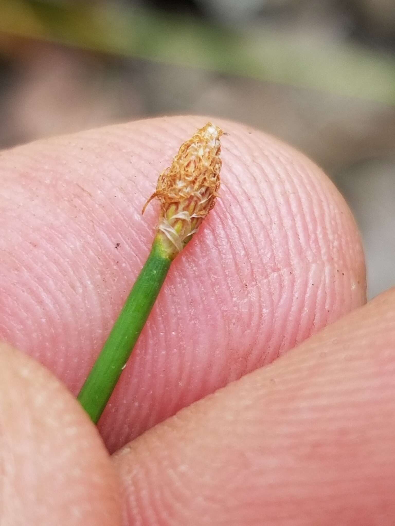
**gripper aperture needed for the slender green culm located at (x=168, y=240)? Give it in millimetres.**
Around 1 millimeter across.

**Estimate how far from the lens the slender green culm located at (x=168, y=240) is. Give it in millimetres.**
Roughly 37 millimeters from the viewpoint.

**How far back from the lens is the green stem? Give it in millimetres.**
I'd estimate 36 millimeters.

